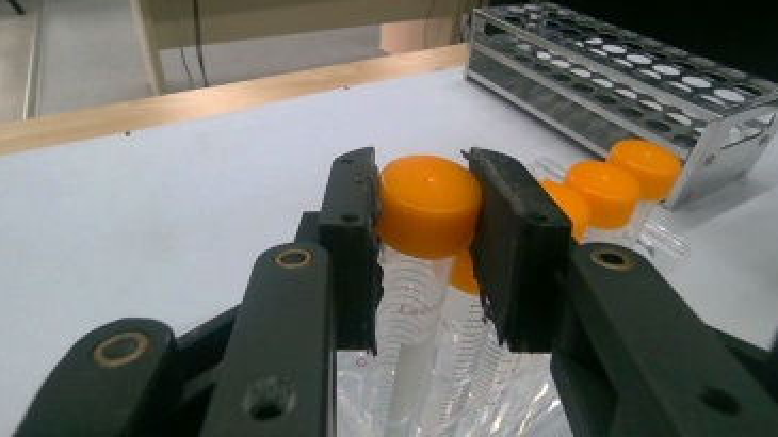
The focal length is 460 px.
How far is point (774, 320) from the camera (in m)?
0.251
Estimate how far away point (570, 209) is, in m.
0.105
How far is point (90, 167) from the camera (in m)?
0.330
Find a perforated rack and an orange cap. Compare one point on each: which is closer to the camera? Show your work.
Perforated rack: at (608, 84), depth: about 35.6 cm
Orange cap: at (429, 190), depth: about 10.0 cm
Depths: 10.0 < 35.6
Closer: orange cap
